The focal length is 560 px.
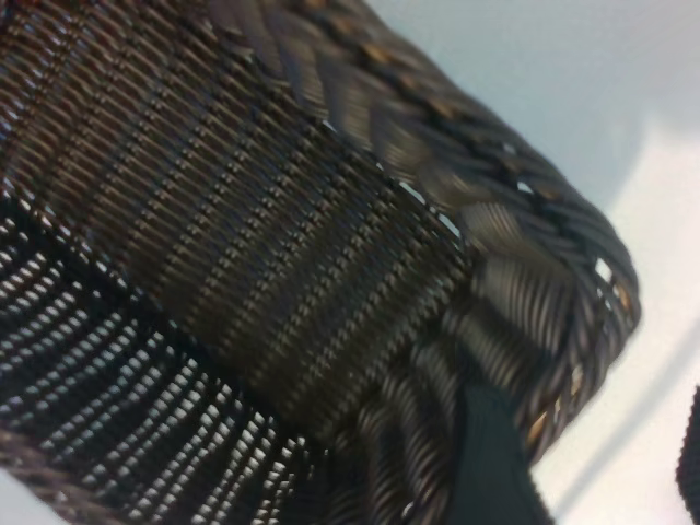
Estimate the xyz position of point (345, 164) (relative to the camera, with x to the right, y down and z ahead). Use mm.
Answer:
(-4, -41, 264)

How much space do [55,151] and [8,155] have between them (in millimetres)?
24

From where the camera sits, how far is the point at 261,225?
0.881 feet

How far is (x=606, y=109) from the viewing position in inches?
10.63

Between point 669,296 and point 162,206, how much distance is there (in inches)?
9.62

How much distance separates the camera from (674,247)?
266mm

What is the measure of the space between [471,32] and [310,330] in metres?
0.165

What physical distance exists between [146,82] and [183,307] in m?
0.109

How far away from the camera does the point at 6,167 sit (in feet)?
0.909

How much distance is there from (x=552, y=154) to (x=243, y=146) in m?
0.148

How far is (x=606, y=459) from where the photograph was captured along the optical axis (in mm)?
268

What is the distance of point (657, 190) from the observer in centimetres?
26.7

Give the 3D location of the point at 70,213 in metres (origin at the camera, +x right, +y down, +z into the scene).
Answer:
(-0.138, -0.018, 0.275)

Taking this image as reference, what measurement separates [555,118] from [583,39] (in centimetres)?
4.0

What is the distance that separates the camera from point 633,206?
268 millimetres

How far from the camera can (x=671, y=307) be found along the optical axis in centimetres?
26.6

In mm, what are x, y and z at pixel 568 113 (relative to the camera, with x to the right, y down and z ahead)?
(103, -66, 271)

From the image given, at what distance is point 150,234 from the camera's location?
273 mm
